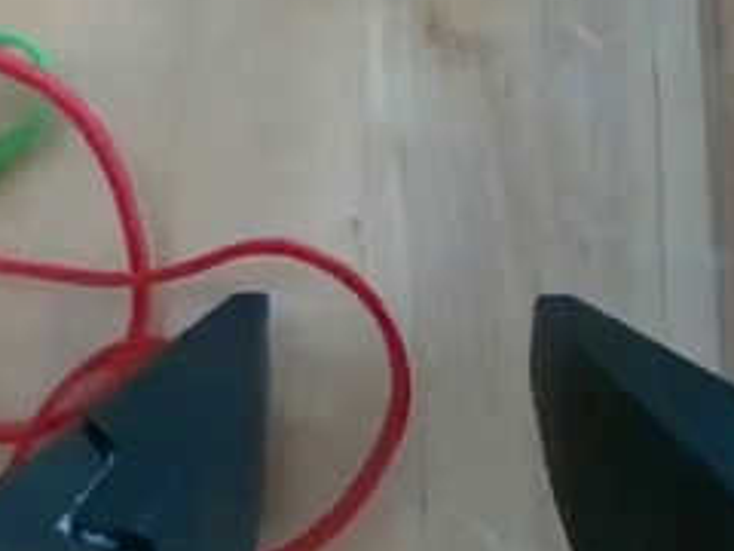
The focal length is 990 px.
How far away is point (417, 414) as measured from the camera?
12.2 cm

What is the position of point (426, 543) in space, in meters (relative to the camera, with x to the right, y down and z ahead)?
(0.007, 0.031, 0.120)

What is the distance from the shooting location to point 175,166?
0.125 m

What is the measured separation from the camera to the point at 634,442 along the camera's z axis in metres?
0.084

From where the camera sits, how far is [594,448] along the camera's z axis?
92 millimetres

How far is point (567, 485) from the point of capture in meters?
0.100

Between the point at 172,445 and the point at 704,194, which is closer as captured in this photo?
the point at 172,445

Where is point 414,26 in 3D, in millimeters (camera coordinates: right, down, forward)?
(6, -33, 129)

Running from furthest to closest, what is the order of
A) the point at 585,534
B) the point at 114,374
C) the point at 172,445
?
the point at 114,374
the point at 585,534
the point at 172,445

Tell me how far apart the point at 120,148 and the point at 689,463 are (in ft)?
0.263

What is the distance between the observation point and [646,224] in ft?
0.413

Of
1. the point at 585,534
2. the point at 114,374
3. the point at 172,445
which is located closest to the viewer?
the point at 172,445

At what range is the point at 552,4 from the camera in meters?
0.130

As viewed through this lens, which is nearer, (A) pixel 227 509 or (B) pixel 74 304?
(A) pixel 227 509

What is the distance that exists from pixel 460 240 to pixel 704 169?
0.033m

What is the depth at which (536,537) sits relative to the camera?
12.0 cm

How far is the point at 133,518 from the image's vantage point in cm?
6.2

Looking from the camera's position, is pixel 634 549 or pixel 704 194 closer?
pixel 634 549

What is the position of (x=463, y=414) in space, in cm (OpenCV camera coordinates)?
(1.1, 1.6, 12.2)

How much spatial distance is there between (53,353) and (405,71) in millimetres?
56

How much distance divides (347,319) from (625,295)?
0.113ft
